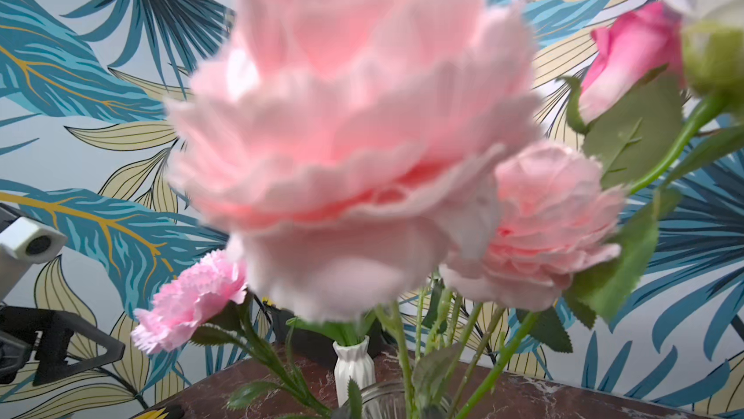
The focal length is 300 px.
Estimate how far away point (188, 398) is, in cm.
67.4
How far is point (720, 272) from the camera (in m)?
0.47
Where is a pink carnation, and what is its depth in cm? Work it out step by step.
Location: (190, 298)
Edges: (177, 278), (207, 320)
Size in the image = sqrt((207 - 177)**2 + (320 - 278)**2) = 52 px
Real size ~ 3.0 cm
Distance = focal length * real size / size in the image = 300 * 3.0 / 52 = 17.3 cm
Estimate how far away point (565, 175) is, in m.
0.10
